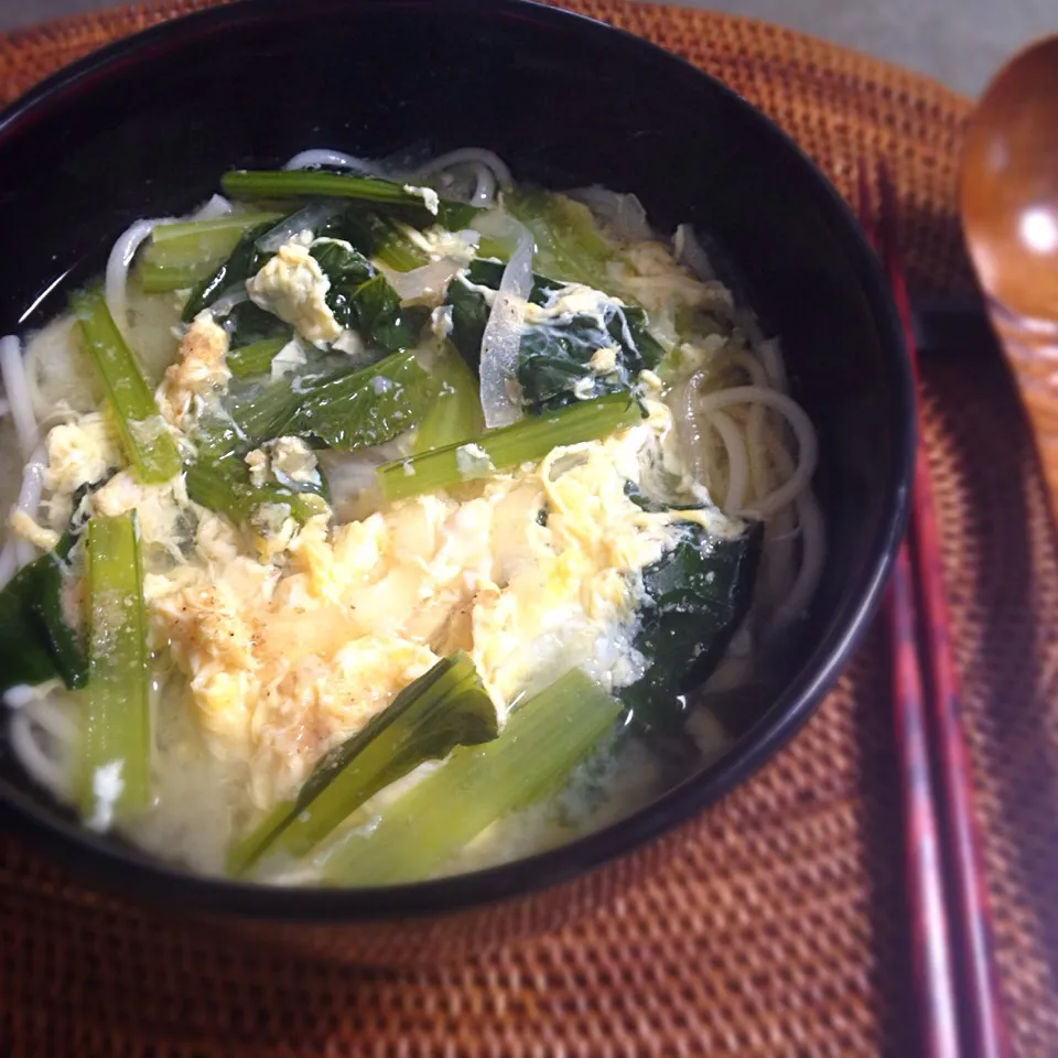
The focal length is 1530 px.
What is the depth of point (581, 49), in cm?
24.3
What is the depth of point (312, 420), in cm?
23.3
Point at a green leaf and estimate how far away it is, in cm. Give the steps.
Pixel: (115, 675)
Edges: (106, 824), (115, 518)
Size in pixels = sqrt((115 - 106)**2 + (824 - 518)**2) = 306 px
Real size ~ 4.3 cm
Depth = focal length * real size / size in pixels = 1530 * 4.3 / 306 = 21.5 cm
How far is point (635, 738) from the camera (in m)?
0.218
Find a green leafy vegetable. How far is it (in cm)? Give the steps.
Pixel: (475, 788)
Edges: (334, 883), (612, 698)
Size in pixels = sqrt((612 - 334)**2 + (883 - 698)**2) = 334 px
Real size ~ 4.5 cm
Depth = focal length * real size / size in pixels = 1530 * 4.5 / 334 = 20.6 cm
